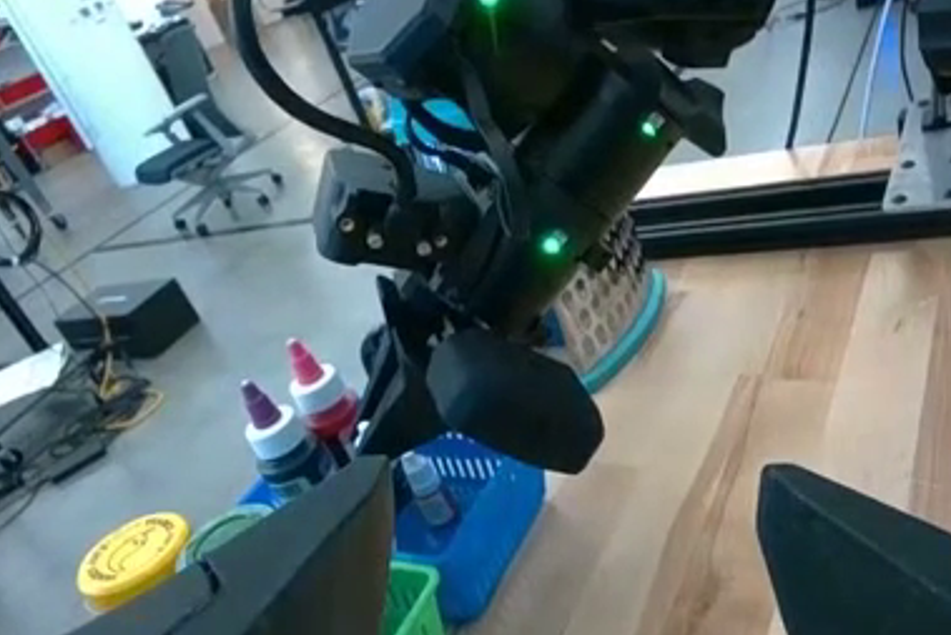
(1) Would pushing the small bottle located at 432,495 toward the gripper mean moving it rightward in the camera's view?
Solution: Yes.
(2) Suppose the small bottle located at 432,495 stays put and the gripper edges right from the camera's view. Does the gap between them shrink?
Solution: No.
